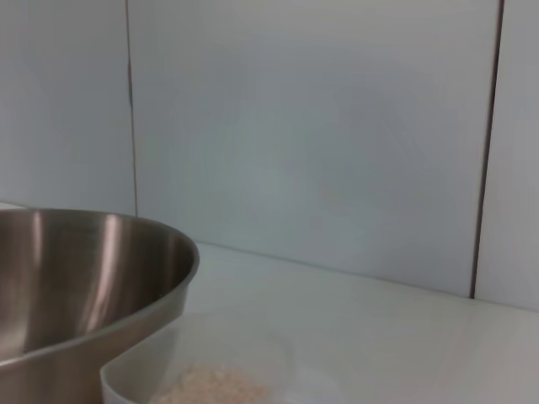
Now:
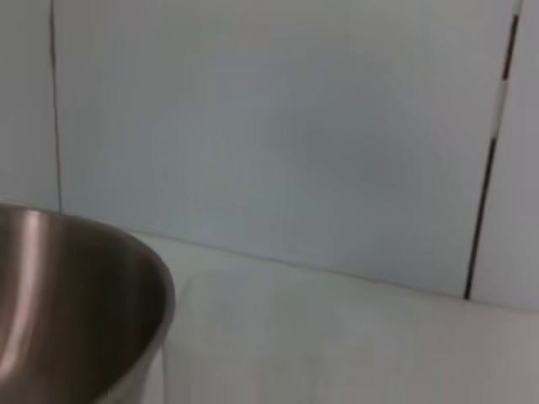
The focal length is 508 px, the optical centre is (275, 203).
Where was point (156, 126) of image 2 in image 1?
[211, 154]
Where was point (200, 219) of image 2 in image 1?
[247, 230]
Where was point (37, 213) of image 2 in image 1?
[114, 216]
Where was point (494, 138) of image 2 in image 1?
[485, 157]
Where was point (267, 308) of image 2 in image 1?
[294, 300]
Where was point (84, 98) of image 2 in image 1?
[156, 133]
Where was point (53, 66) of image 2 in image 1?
[132, 109]
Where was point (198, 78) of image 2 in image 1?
[243, 114]
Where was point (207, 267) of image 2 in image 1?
[250, 269]
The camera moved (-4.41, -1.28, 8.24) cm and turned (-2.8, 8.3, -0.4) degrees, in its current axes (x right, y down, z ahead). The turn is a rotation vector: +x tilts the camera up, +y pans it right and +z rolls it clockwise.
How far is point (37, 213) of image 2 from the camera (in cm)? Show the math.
In image 1: (114, 216)
Lens distortion: small
Corrected for the turn = (114, 216) rotated by (2.8, -8.3, 0.4) degrees = (28, 190)
Parallax in y = 190 - 213 = -23 px
Pixels from centre = 190 - 203 = -13 px
Depth = (focal length * move down - pixels from centre * move ahead) / parallax = (508 * (-1.28) - (-13) * 8.24) / (-23) = (-650.24 - (-107.12)) / (-23) = -543.12 / (-23) = 23.6 cm
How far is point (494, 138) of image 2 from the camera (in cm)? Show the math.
In image 1: (485, 157)
Lens distortion: small
Corrected for the turn = (485, 157) rotated by (2.8, -8.3, 0.4) degrees = (404, 136)
Parallax in x = 404 - 494 = -90 px
Pixels from centre = 404 - 275 = 129 px
Depth = (focal length * move right - pixels from centre * move ahead) / parallax = (508 * (-4.41) - 129 * 8.24) / (-90) = (-2240.28 - 1062.96) / (-90) = -3303.24 / (-90) = 36.7 cm
